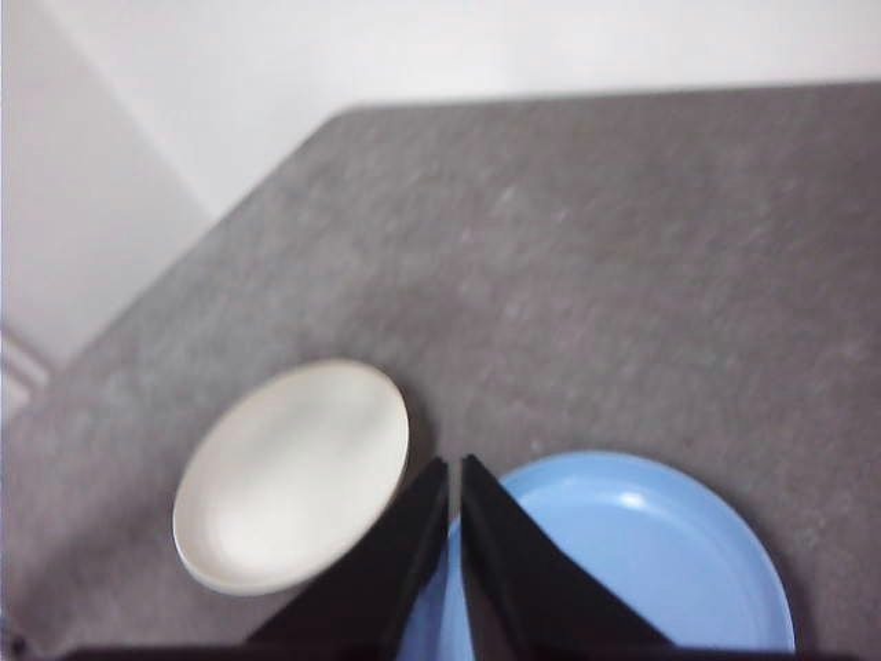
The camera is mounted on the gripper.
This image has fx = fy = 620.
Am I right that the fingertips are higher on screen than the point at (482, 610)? Yes.
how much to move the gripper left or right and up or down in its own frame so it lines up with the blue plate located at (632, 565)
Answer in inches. In the tool frame, pointing the fingers straight at the blue plate located at (632, 565) calls for a shift of 4 inches right and 7 inches down.
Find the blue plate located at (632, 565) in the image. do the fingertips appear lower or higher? The fingertips are higher in the image.
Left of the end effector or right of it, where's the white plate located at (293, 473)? My answer: left.
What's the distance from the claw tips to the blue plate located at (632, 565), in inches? approx 11 inches
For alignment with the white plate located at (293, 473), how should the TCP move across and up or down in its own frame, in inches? It's 5 inches left and 9 inches down in the gripper's frame.
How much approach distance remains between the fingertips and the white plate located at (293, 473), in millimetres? The white plate located at (293, 473): 329 millimetres.
